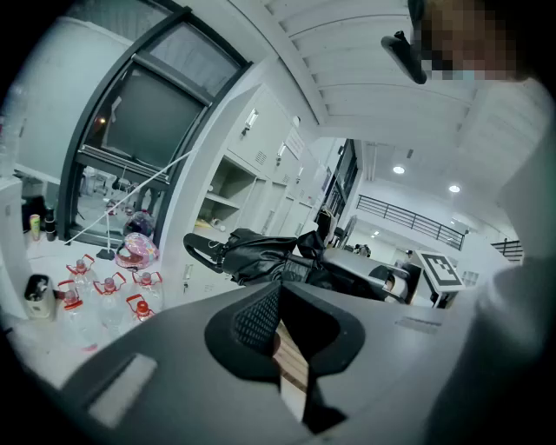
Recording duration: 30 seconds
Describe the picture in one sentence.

A fisheye view of a white room shows a dark gripper over a grey surface, with a black bag behind it, white cabinets, a tall dark-framed window and clear bottles with red tops on the left.

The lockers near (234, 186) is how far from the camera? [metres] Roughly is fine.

0.88 m, roughly.

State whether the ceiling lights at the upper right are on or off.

On

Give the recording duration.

30 seconds

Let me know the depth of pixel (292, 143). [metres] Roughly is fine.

The depth is 0.84 m.

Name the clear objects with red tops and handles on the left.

Large plastic bottles

